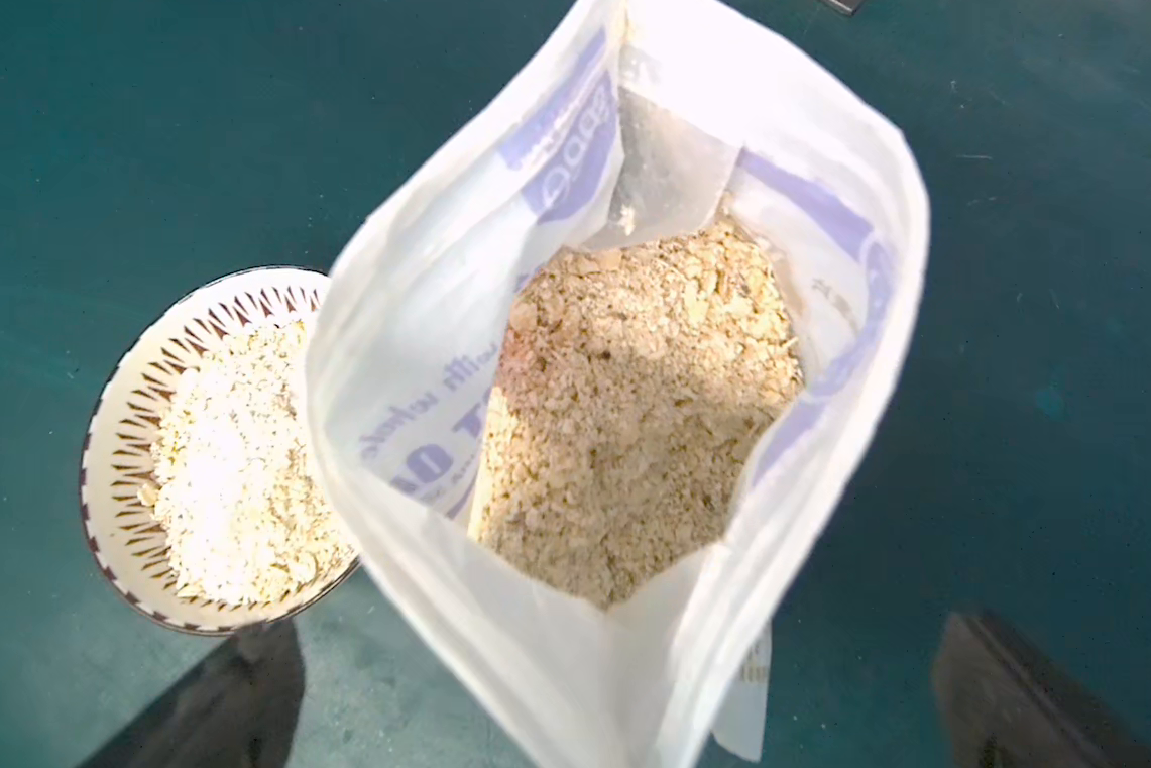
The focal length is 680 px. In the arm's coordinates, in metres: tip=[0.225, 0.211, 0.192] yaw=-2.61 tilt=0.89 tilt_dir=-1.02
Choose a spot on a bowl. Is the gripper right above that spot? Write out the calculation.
Bowl: pixel (270, 294)
Where the gripper would land: (611, 637)
Error right in the picture ≈ -0.132 m
Error up in the picture ≈ 0.111 m
Picture right, in the arm's axes = (cos(yaw), sin(yaw)) = (cos(-2.61), sin(-2.61)) = (-0.862, -0.507)
Picture up, in the arm's axes = (-sin(yaw), cos(yaw)) = (0.507, -0.862)
Move = error right * picture right + error up * picture up = -0.132 * (-0.862, -0.507) + 0.111 * (0.507, -0.862) = (0.170, -0.029) m
Goal = tip + move = (0.225, 0.211) + (0.170, -0.029) = (0.395, 0.182) m
Length of the move = sqrt(0.170^2 + (-0.029)^2) = 0.172 m
Lined up (within 0.02 m)? 0.172 >= 0.02, so no
